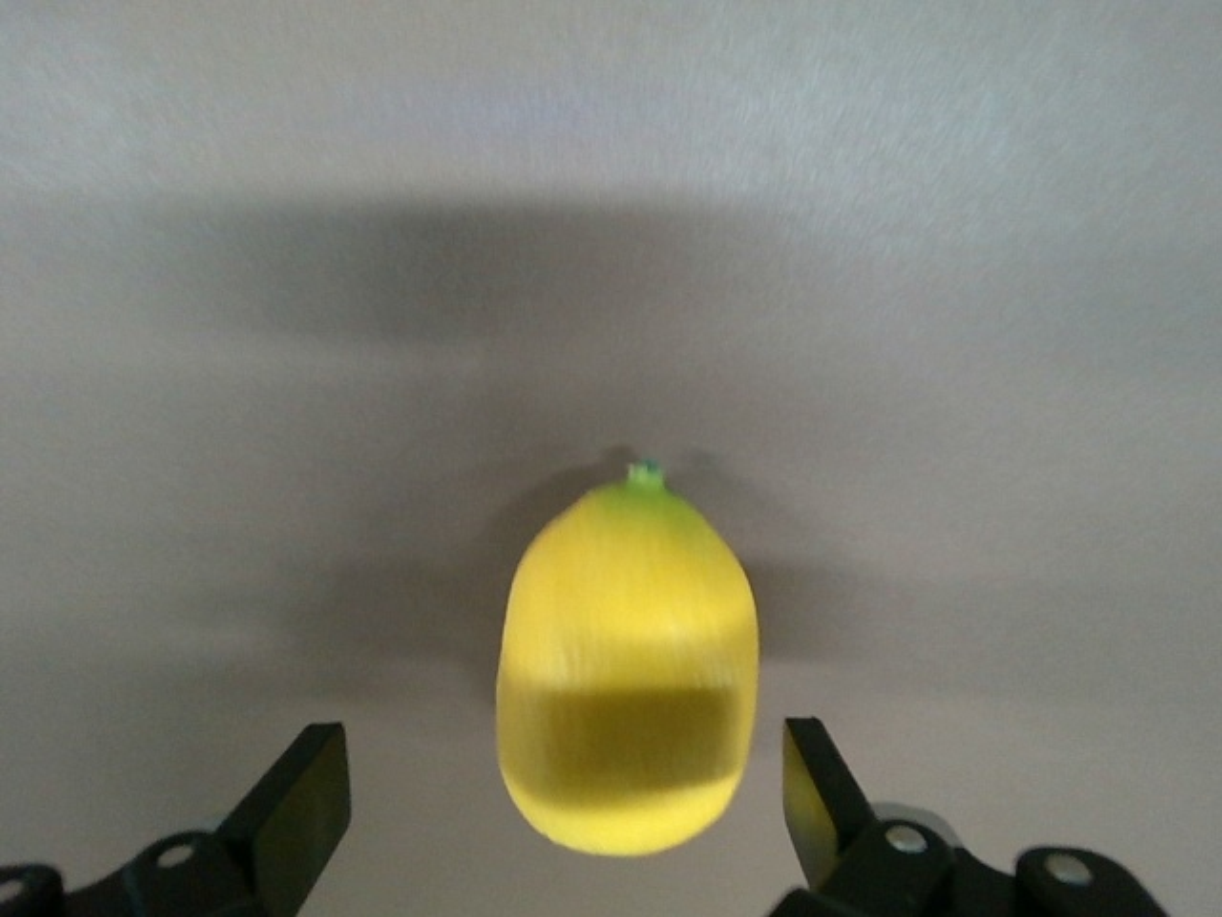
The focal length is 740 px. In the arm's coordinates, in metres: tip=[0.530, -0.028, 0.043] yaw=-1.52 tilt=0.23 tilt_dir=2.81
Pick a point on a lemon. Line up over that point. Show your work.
Lemon: pixel (631, 644)
Where the gripper would land: (567, 730)
Gap right in the image ≈ 0.014 m
Gap up in the image ≈ 0.028 m
Image right, in the arm's axes = (cos(yaw), sin(yaw)) = (cos(-1.52), sin(-1.52)) = (0.051, -0.999)
Image up, in the arm's axes = (-sin(yaw), cos(yaw)) = (0.999, 0.051)
Move = gap right × image right + gap up × image up = 0.014 × (0.051, -0.999) + 0.028 × (0.999, 0.051) = (0.029, -0.013) m
Target = tip + move = (0.530, -0.028) + (0.029, -0.013) = (0.559, -0.041) m
Length of the move = √(0.029² + (-0.013)²) = 0.032 m
Already lined up (within 0.02 m)? 0.032 ≥ 0.02, so no
